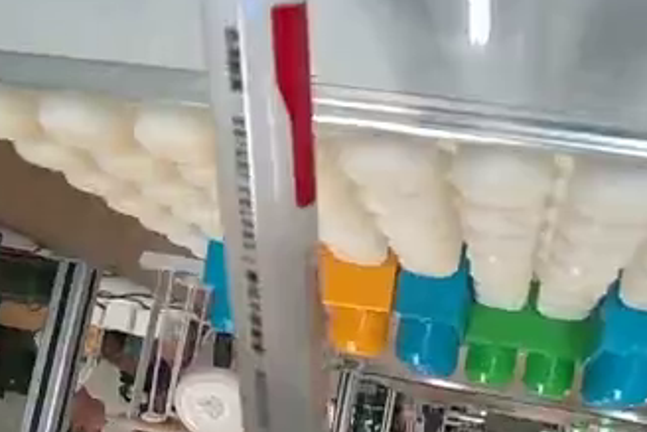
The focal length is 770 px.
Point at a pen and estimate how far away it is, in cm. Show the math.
Pixel: (265, 306)
Opposite edges: (230, 280), (317, 274)
Span in the image = √((317 - 230)² + (280 - 274)²) = 87 px
True span ≈ 1.2 cm
Distance from the camera = focal length × true span / span in the image = 770 × 1.2 / 87 = 10.6 cm
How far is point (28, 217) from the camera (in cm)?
67.4
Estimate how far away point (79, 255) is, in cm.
88.3
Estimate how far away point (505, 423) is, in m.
4.206
